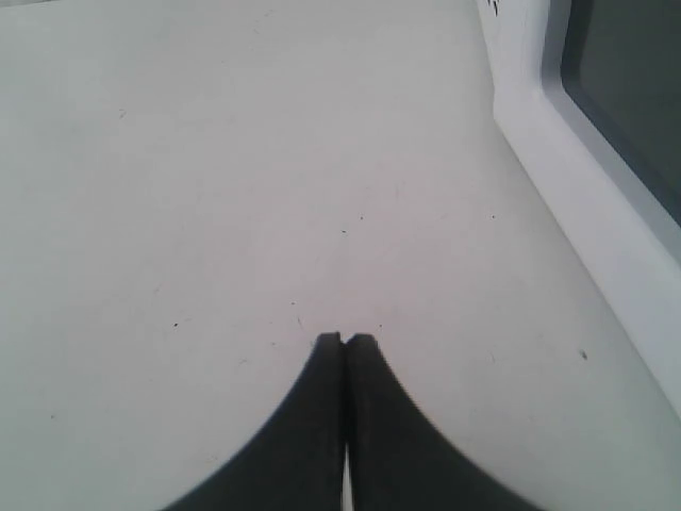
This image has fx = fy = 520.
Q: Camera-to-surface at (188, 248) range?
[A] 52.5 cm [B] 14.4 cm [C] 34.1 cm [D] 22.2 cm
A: C
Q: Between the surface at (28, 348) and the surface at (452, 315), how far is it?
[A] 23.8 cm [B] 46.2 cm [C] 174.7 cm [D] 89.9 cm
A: A
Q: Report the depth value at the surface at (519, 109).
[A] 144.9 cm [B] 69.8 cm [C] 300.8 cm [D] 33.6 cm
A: D
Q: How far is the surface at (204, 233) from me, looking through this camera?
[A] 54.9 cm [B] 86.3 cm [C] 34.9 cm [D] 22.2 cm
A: C
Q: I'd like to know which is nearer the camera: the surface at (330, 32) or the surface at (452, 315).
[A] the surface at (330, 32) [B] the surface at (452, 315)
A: B
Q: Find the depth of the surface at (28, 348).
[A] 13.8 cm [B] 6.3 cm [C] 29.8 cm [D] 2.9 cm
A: C
